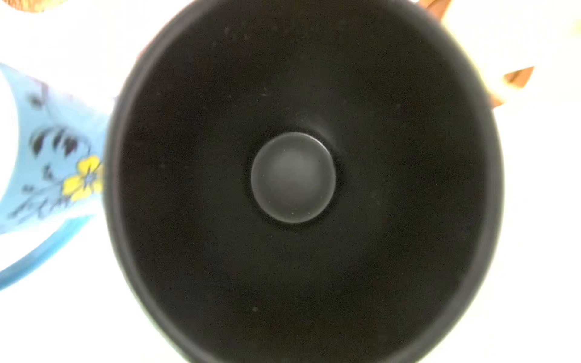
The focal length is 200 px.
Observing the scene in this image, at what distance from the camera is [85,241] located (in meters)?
0.185

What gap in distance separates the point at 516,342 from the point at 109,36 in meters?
0.437

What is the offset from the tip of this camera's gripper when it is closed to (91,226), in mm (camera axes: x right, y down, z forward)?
(-174, -3, 91)

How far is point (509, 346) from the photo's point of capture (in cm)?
16.6

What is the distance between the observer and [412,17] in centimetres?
5.4

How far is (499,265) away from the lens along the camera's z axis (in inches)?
6.67

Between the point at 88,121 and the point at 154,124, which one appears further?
the point at 88,121

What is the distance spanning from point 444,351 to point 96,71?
38.6 cm

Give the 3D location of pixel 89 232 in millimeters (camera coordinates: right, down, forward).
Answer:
(-176, 52, 185)

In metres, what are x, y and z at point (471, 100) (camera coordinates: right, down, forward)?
(0.051, -0.018, 0.054)

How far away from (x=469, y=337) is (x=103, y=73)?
38.9 cm

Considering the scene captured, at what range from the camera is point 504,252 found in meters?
0.170

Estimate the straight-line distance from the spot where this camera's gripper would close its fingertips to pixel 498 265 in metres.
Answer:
0.198

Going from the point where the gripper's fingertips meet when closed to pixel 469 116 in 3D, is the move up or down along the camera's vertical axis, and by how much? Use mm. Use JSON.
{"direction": "up", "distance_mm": 64}

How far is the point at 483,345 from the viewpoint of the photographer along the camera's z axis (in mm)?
167

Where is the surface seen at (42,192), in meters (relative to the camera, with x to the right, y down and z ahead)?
(-0.108, 0.009, 0.091)

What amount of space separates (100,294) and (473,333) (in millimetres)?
323

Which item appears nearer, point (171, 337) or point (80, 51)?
point (171, 337)

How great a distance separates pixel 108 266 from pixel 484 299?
0.326 m

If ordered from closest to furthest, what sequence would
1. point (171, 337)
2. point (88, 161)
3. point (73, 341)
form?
point (171, 337), point (88, 161), point (73, 341)

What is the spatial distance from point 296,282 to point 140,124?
8.0 cm

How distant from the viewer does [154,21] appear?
19.2 centimetres

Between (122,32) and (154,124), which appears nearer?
(154,124)

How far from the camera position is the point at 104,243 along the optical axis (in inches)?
7.25

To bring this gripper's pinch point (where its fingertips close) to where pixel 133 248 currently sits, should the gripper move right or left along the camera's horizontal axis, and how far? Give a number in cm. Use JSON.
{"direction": "left", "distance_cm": 4.0}

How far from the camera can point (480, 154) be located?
2.13 inches

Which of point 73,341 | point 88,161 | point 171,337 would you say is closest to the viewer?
point 171,337
